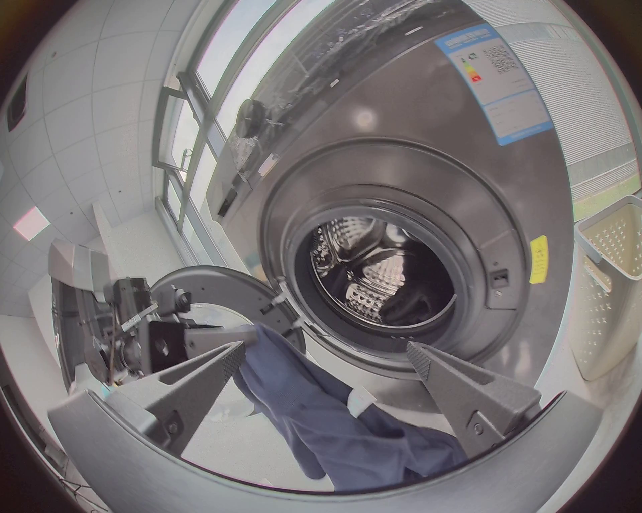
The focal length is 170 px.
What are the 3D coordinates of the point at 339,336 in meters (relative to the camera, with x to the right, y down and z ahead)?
(0.041, 0.182, 0.367)

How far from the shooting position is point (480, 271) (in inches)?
5.98

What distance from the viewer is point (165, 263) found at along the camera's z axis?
276.4cm

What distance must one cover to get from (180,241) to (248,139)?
158.37 inches

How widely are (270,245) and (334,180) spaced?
0.644ft

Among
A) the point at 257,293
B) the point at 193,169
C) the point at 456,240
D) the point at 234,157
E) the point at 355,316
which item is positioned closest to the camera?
the point at 456,240

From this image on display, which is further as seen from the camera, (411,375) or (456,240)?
(411,375)

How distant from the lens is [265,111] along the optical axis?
181mm

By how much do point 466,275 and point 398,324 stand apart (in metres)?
0.233

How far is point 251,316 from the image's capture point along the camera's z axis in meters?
0.354

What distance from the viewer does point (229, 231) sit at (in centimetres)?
39.6

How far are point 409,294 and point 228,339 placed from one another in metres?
0.353

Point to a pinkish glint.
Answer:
(29, 223)

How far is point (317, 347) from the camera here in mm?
443

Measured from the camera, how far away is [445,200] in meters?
0.144

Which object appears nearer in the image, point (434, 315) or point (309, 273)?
point (434, 315)

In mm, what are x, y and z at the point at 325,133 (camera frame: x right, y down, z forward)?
(4, -135, 167)

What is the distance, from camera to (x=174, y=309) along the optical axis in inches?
5.64
